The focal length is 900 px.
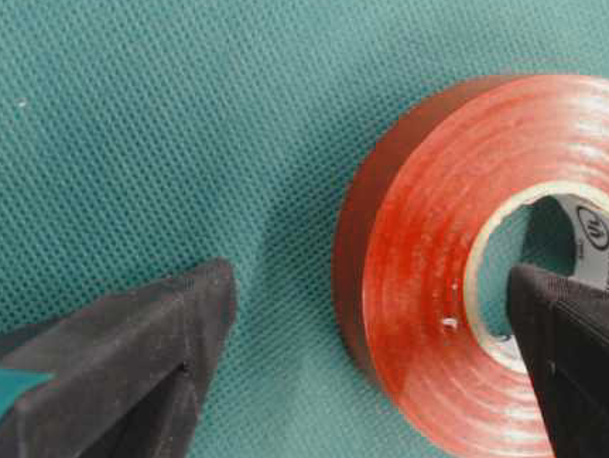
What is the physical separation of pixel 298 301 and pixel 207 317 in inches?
0.81

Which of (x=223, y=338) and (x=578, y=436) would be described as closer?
(x=578, y=436)

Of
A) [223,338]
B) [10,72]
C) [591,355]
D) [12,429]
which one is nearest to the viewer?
[12,429]

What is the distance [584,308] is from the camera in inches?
5.12

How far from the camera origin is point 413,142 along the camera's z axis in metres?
0.15

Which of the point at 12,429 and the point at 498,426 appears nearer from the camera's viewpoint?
the point at 12,429

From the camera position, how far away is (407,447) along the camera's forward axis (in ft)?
0.58

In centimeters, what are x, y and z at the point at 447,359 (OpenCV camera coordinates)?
(2.5, 2.3, 15.8)

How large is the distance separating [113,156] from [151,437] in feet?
0.16

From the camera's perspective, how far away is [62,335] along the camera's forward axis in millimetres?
117

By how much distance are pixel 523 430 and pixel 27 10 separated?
11.3 centimetres

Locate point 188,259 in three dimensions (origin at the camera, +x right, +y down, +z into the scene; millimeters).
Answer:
(-20, 5, 159)

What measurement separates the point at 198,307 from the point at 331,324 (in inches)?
1.25

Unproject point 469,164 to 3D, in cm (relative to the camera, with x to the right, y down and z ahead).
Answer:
(2.8, -1.1, 15.2)

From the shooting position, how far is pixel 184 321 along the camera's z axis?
0.456 feet

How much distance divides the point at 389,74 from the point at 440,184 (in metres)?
0.03

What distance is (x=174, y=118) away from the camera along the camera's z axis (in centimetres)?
15.4

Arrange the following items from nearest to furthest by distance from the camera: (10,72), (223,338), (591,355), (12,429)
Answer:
(12,429), (591,355), (10,72), (223,338)

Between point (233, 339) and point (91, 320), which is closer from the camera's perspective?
point (91, 320)

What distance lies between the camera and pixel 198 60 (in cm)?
15.3

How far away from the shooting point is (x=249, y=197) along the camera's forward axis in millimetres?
160

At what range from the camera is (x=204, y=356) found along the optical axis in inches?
6.05

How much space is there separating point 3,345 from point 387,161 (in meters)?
0.07
